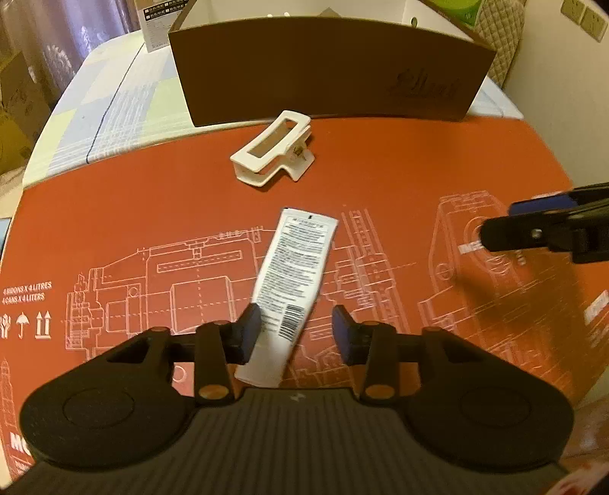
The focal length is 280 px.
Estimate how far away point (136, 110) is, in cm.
30.0
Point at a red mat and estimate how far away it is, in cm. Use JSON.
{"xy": [113, 213], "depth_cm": 23.2}
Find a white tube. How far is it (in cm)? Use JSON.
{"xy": [293, 286], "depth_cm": 19.5}
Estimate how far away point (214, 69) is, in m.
0.220
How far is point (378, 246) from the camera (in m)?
0.225
